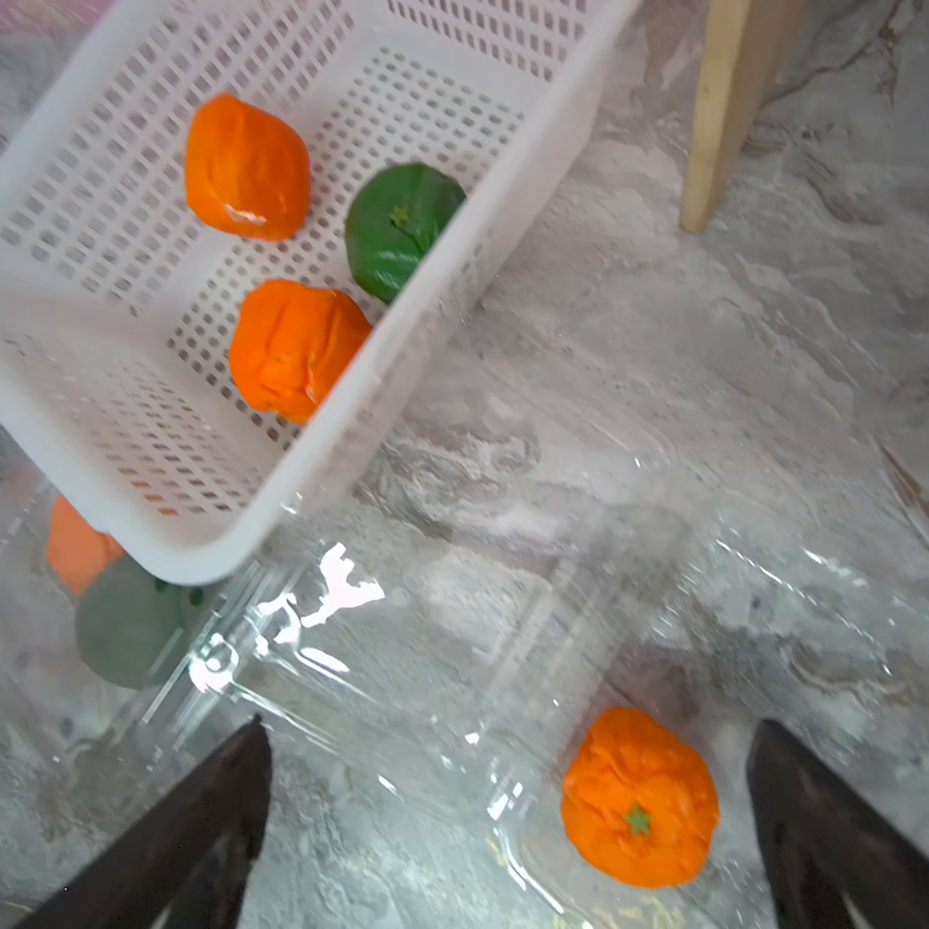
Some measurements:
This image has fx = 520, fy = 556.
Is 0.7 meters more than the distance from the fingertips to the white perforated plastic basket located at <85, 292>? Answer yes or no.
yes
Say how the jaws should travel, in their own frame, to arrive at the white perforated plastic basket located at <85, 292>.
left: 0.263 meters, then up: 0.028 meters, then forward: 0.270 meters
